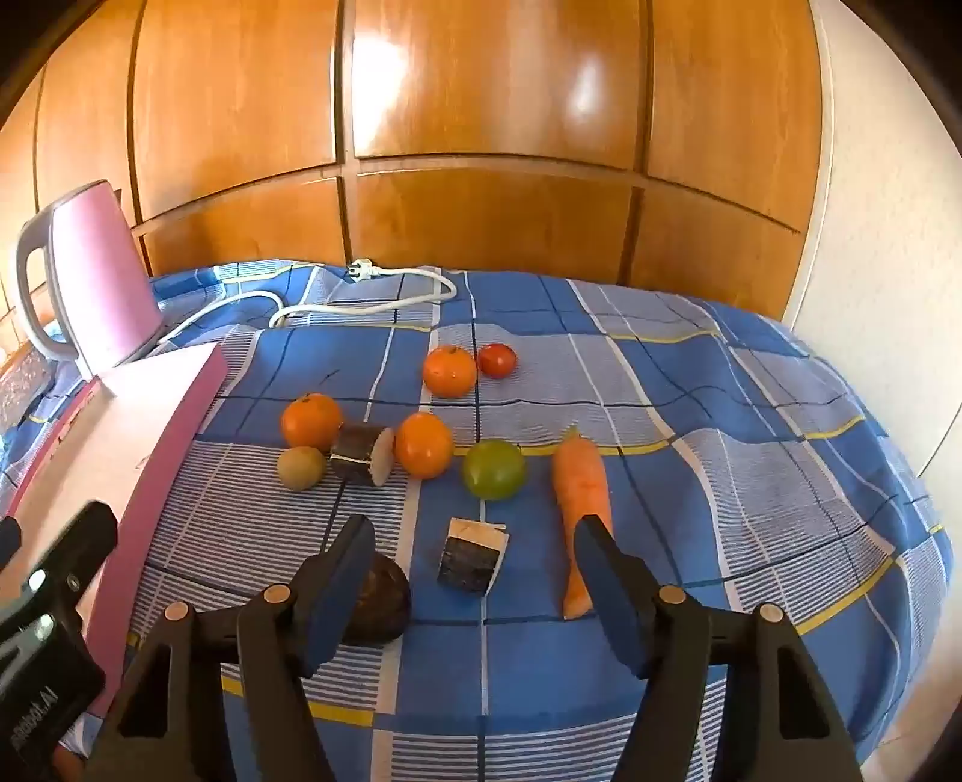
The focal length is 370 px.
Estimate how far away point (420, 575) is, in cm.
16.0
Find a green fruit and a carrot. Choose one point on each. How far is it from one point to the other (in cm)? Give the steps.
Green fruit: at (492, 471), depth ≈ 18.6 cm
Carrot: at (579, 479), depth ≈ 18.0 cm
Difference in the image plane ≈ 4.4 cm
Depth difference = 18.6 - 18.0 = 0.6 cm
Straight-line distance = √(difference in the image plane² + depth difference²) = √(4.4² + 0.6²) = 4.4 cm
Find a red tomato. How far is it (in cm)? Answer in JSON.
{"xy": [496, 360], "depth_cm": 27.9}
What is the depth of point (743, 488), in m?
0.198
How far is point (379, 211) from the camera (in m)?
0.417
